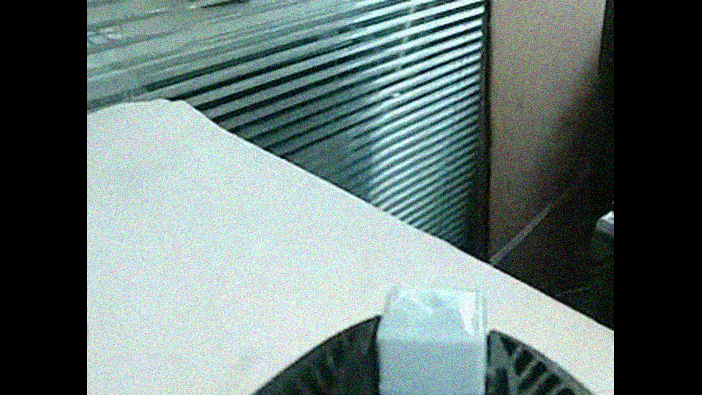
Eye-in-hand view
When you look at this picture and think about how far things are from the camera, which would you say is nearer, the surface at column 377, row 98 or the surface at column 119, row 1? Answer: The surface at column 119, row 1
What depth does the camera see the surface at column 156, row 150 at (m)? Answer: Roughly 0.708 m
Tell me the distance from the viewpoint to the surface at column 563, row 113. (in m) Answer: Roughly 1.361 m
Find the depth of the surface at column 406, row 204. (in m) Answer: Roughly 1.248 m
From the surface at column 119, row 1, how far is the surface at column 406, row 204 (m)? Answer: Roughly 0.608 m
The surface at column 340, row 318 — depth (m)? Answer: Roughly 0.519 m
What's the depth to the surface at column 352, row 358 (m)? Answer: Roughly 0.119 m
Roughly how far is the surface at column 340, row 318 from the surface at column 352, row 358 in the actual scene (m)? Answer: Roughly 0.404 m
